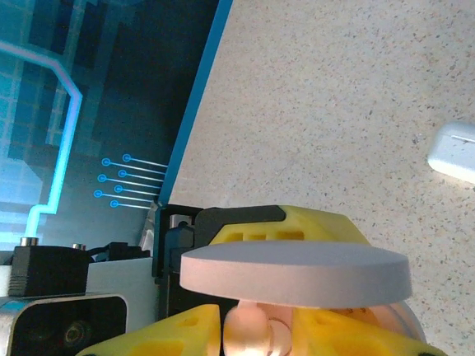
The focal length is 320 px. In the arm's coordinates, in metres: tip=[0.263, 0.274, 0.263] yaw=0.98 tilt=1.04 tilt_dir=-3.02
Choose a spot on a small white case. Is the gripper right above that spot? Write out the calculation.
Small white case: pixel (470, 152)
Where the gripper would land: (256, 320)
Error right in the picture ≈ 0.008 m
Error up in the picture ≈ 0.112 m
Picture right, in the arm's axes = (cos(yaw), sin(yaw)) = (cos(0.98), sin(0.98)) = (0.557, 0.830)
Picture up, in the arm's axes = (-sin(yaw), cos(yaw)) = (-0.830, 0.557)
Move = error right · picture right + error up · picture up = 0.008 · (0.557, 0.830) + 0.112 · (-0.830, 0.557) = (-0.089, 0.069) m
Target = tip + move = (0.263, 0.274) + (-0.089, 0.069) = (0.174, 0.343) m
Length of the move = √((-0.089)² + 0.069²) = 0.113 m
Lined up (within 0.02 m)? 0.113 ≥ 0.02, so no
